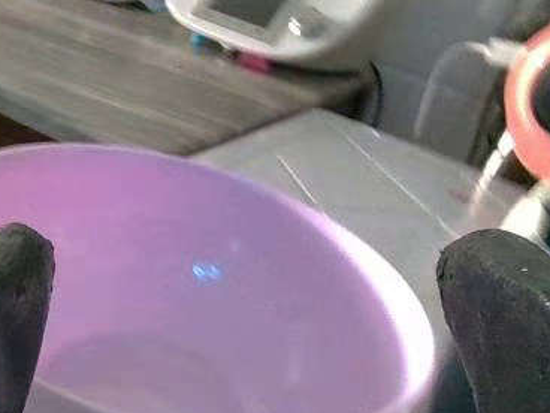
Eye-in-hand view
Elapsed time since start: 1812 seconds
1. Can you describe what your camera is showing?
A smooth purple bowl sits between two dark gripper fingers, with a grey surface, a wood-grain surface, a white device and a reddish-orange ring-shaped object behind it.
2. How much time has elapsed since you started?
1812 seconds.
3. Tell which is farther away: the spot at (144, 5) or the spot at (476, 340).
the spot at (144, 5)
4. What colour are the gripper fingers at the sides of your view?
Black or dark grey.
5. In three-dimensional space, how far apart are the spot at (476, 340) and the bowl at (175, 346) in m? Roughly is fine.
about 0.14 m
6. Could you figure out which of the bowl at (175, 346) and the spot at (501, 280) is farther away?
the bowl at (175, 346)
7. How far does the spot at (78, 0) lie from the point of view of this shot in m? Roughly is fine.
about 0.81 m
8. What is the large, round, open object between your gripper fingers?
It is a bowl.
